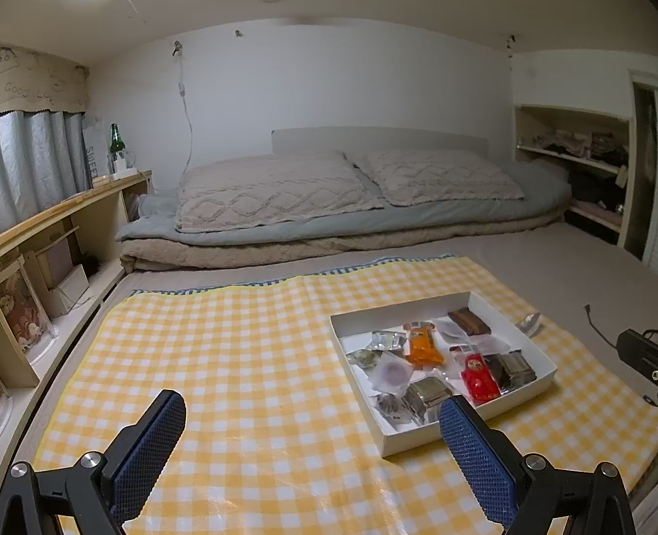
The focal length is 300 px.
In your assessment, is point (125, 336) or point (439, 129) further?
point (439, 129)

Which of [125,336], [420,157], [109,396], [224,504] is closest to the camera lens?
[224,504]

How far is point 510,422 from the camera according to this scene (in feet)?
1.181

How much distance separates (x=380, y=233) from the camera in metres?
1.164

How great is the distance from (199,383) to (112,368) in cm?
21.3

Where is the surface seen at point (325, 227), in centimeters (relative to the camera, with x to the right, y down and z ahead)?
(-1.1, -14.5, 112.9)

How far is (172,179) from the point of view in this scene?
1.429 meters

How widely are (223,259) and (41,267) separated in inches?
25.24

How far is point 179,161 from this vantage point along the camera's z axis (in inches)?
55.21

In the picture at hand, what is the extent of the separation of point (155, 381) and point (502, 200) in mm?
1495

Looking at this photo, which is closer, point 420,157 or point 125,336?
point 125,336

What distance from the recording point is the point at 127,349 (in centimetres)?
54.6

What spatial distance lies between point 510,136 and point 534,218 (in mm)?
779

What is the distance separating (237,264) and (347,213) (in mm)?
446

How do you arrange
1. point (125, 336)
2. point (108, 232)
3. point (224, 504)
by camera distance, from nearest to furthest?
1. point (224, 504)
2. point (125, 336)
3. point (108, 232)

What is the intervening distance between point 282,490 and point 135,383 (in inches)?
13.54

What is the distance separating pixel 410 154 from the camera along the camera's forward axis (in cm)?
144.6

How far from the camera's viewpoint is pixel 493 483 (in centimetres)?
6.2

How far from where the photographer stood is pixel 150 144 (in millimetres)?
1325

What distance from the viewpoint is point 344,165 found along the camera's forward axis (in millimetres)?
1374

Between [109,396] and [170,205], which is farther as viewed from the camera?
[170,205]

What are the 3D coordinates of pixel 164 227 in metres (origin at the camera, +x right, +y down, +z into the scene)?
(-0.597, -0.158, 1.036)

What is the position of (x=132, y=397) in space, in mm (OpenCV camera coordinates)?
(-336, 215, 426)
